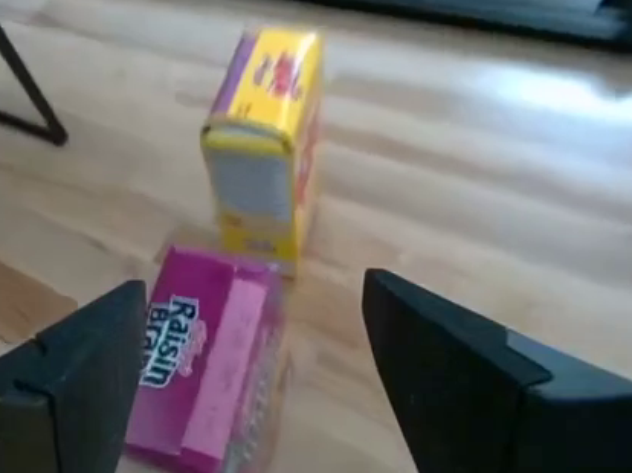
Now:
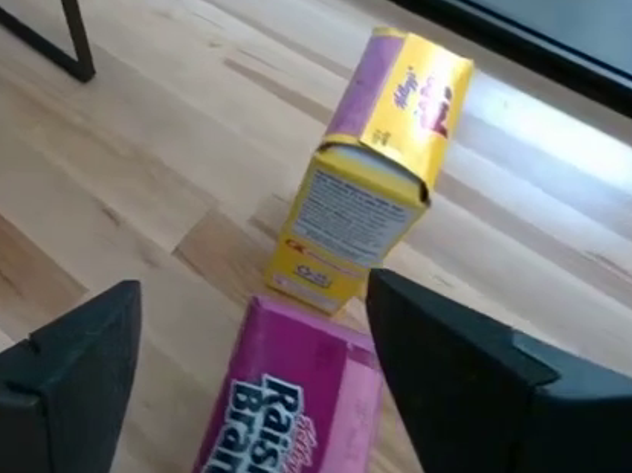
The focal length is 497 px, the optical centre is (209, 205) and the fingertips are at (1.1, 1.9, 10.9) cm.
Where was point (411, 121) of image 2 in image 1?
[267, 92]
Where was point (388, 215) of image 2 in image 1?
[273, 170]
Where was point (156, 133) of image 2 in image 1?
[128, 170]
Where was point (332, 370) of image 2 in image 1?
[220, 285]
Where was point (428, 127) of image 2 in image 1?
[284, 93]
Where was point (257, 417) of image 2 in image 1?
[164, 325]
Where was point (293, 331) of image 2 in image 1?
[195, 265]
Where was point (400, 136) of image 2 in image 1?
[259, 106]
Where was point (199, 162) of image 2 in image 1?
[166, 184]
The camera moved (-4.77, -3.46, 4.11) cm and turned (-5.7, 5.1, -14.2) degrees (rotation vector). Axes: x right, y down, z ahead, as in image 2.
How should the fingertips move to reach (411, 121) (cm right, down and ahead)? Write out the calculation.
Same point in image 1: (267, 92)
Lens distortion: small
Without the rotation = (267, 92) rotated by (5.7, -5.1, 14.2) degrees = (256, 53)
Disparity in x = 256 - 411 = -155 px
Pixels from centre = 256 - 209 = 47 px
Depth = (focal length * move right - pixels from centre * move ahead) / disparity = (497 * (-4.77) - 47 * 4.11) / (-155) = (-2370.69 - 193.17) / (-155) = -2563.86 / (-155) = 16.5 cm
Right of the camera = (x - centre x) * depth / focal length = (411 - 209) * 16.5 / 497 = 6.7 cm
Down from the camera = (y - centre y) * depth / focal length = (121 - 205) * 16.5 / 497 = -2.8 cm
From the fingertips = (right, down, depth) - fingertips = (6.7, -2.8, 16.5) - (1.1, 1.9, 10.9) = (5.6, -4.7, 5.6) cm
Between the fingers? no
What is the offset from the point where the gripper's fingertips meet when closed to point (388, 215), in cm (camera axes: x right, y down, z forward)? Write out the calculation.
Same point in image 1: (273, 170)
Lens distortion: small
Without the rotation = (273, 170) rotated by (5.7, -5.1, 14.2) degrees = (242, 132)
Disparity in x = 242 - 388 = -146 px
Pixels from centre = 242 - 209 = 33 px
Depth = (focal length * move right - pixels from centre * move ahead) / disparity = (497 * (-4.77) - 33 * 4.11) / (-146) = (-2370.69 - 135.63) / (-146) = -2506.32 / (-146) = 17.2 cm
Right of the camera = (x - centre x) * depth / focal length = (388 - 209) * 17.2 / 497 = 6.2 cm
Down from the camera = (y - centre y) * depth / focal length = (215 - 205) * 17.2 / 497 = 0.3 cm
From the fingertips = (right, down, depth) - fingertips = (6.2, 0.3, 17.2) - (1.1, 1.9, 10.9) = (5.1, -1.6, 6.3) cm
Between the fingers? no
